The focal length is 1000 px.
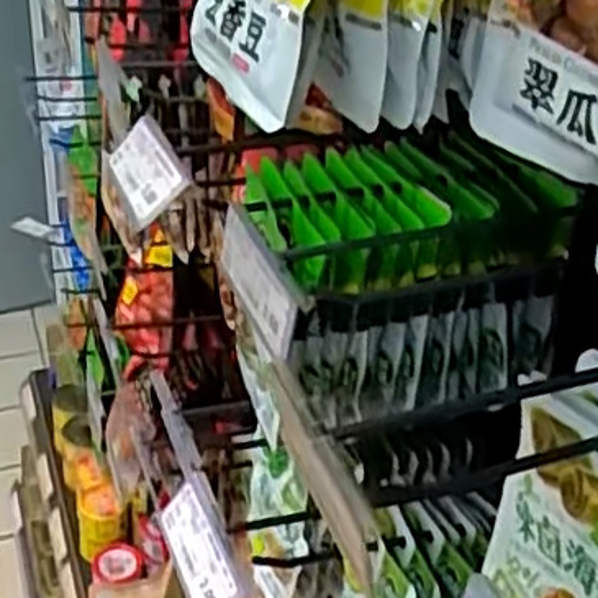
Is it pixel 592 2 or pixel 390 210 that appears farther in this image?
pixel 390 210

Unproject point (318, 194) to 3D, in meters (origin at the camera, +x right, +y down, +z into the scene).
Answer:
(0.013, -0.069, 0.655)

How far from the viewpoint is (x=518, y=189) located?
71.3 cm

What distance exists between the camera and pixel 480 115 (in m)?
0.438

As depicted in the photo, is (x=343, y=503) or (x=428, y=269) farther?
(x=428, y=269)

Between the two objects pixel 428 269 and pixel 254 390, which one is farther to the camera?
pixel 254 390

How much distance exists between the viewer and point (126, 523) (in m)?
1.507

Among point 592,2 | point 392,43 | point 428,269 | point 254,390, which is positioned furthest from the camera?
point 254,390

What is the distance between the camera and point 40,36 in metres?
2.006

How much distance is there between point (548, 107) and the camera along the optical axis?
15.64 inches

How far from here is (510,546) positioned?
0.554 meters

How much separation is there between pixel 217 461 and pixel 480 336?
1.003ft

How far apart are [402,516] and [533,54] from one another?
1.251 ft

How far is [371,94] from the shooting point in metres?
0.433

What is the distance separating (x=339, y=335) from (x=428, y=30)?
0.281 metres

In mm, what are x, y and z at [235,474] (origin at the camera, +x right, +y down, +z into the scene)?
(-61, 163, 950)

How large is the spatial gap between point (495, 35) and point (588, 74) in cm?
6.2

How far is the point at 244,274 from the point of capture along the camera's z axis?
1.730 ft

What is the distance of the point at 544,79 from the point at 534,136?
0.026 metres

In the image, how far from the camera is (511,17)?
1.364ft

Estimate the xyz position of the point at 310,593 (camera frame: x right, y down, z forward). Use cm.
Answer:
(0.8, 23.2, 81.7)

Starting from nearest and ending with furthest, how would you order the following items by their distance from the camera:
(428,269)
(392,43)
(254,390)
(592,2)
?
(592,2) < (392,43) < (428,269) < (254,390)

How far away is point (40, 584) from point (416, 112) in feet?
4.843
